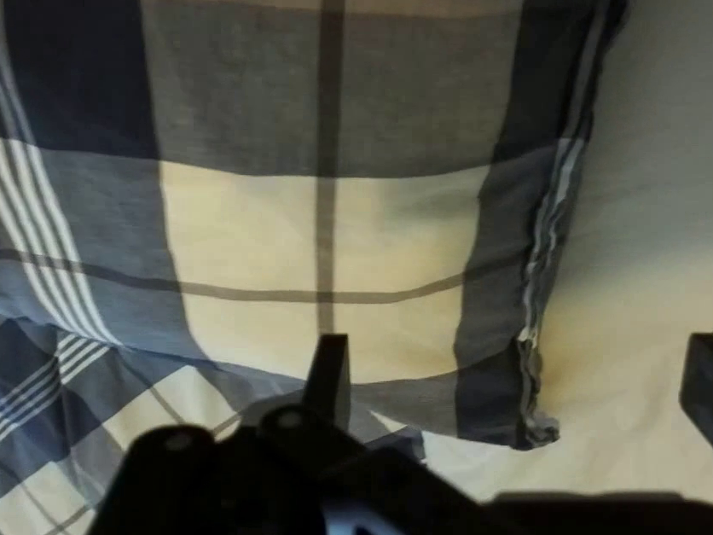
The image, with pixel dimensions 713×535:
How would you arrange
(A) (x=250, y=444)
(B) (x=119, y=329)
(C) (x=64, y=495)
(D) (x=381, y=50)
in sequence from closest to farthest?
1. (A) (x=250, y=444)
2. (D) (x=381, y=50)
3. (B) (x=119, y=329)
4. (C) (x=64, y=495)

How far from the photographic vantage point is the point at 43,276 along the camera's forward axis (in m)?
0.362

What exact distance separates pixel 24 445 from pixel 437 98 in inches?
27.75

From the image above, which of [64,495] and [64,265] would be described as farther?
[64,495]

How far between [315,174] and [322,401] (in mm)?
176

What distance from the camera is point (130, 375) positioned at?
0.665 m

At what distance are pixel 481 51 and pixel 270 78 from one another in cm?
9.2

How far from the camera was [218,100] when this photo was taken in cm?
27.1

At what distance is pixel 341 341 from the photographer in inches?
6.01

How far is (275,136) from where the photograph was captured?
27.8 centimetres

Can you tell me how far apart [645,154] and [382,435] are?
1.200 feet

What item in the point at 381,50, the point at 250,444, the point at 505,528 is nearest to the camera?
the point at 505,528

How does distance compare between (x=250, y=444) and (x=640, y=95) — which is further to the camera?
(x=640, y=95)

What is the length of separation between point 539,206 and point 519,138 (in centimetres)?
6.3

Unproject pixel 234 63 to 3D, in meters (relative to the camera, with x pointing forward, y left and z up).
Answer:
(0.263, 0.050, 0.084)

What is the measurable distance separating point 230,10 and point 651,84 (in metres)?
0.225

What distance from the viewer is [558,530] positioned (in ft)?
0.286

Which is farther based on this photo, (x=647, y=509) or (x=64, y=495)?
(x=64, y=495)

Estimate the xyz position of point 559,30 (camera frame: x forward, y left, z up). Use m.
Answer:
(0.281, -0.093, 0.108)

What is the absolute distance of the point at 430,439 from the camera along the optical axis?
0.565 meters

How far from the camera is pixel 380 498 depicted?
8.7 cm

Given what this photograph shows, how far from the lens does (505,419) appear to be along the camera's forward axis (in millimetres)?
430

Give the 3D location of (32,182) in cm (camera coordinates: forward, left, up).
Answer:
(31.8, 15.7, 4.1)
